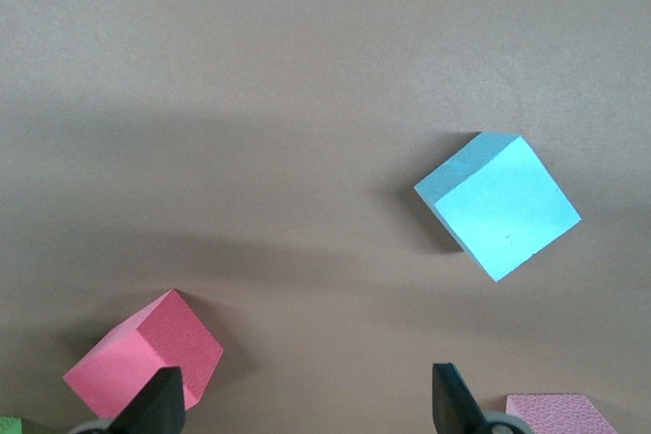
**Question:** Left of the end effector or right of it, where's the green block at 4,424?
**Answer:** Left, judging by the image.

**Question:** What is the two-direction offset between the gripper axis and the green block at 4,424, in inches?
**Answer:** Go 9.4in left and 4.5in down.

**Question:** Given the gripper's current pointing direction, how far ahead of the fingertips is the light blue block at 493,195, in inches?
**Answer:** Something like 2.9in.

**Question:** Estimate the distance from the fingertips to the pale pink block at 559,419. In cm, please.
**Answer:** I estimate 23.5cm.

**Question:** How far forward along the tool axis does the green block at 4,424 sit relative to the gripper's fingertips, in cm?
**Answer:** 14.4cm or so.

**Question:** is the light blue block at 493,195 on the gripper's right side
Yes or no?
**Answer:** yes

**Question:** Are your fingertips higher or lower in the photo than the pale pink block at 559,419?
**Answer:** The fingertips are higher in the photo.

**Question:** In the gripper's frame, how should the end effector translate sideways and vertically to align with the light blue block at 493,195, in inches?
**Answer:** Go 3.8in right and 2.5in up.

